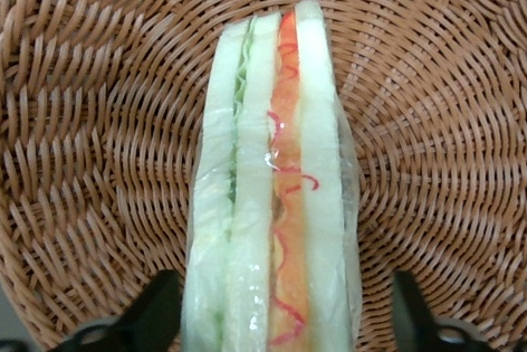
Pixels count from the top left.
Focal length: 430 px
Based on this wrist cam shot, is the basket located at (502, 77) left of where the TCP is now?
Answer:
No
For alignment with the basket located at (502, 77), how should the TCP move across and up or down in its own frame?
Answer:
Right: 0.102 m, up: 0.077 m
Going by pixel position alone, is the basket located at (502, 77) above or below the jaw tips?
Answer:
Above
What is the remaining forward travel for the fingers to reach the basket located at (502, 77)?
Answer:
About 0.061 m
